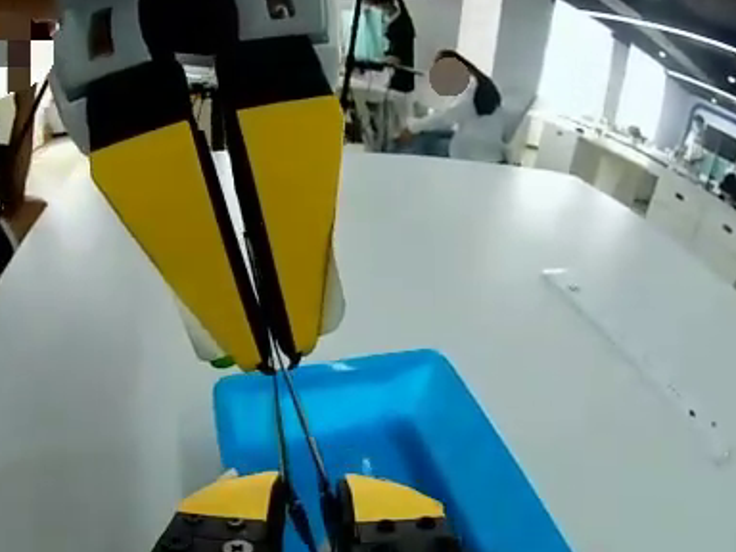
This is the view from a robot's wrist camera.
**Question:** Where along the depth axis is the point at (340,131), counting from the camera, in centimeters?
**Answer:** 7.4 centimeters

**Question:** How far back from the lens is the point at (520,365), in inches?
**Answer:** 11.8 inches

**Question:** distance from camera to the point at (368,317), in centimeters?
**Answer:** 32.0 centimeters

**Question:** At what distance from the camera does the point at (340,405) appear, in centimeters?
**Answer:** 20.6 centimeters

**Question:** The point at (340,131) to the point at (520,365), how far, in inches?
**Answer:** 10.9 inches

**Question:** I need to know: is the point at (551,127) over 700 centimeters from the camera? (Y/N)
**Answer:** N

